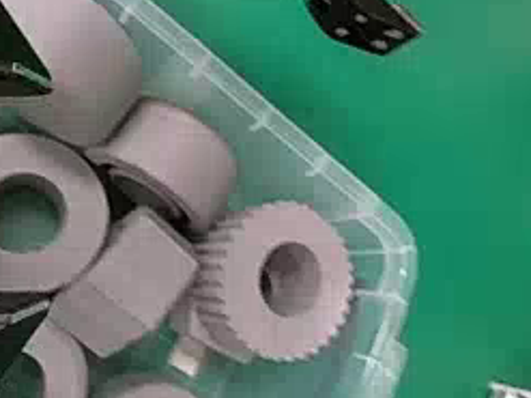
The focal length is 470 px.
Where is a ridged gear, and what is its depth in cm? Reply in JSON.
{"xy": [291, 313], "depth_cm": 31.8}
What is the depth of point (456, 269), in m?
0.55
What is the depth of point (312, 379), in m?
0.32
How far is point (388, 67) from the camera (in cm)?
54.5
